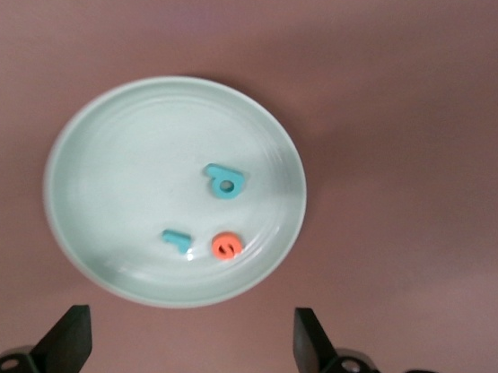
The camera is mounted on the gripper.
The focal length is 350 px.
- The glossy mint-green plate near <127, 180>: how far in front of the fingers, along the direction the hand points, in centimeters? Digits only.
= 12.4
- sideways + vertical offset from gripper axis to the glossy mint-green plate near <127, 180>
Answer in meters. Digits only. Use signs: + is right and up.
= -0.061, 0.052
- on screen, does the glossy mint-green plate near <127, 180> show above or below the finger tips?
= above
